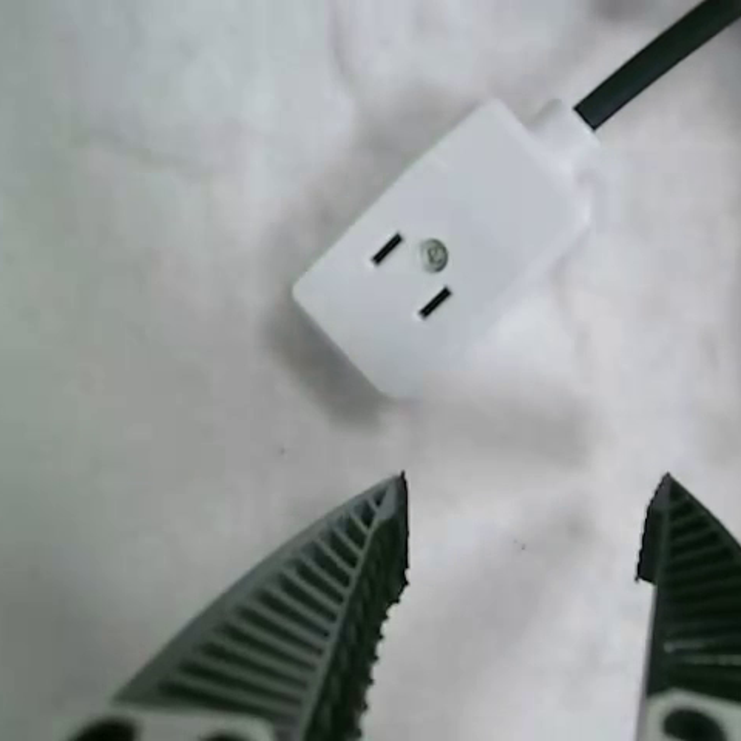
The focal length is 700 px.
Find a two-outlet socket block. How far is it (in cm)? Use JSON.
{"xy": [490, 207], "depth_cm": 10.1}
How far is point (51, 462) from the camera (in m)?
0.14
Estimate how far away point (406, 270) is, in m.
0.10
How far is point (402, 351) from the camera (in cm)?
10.7
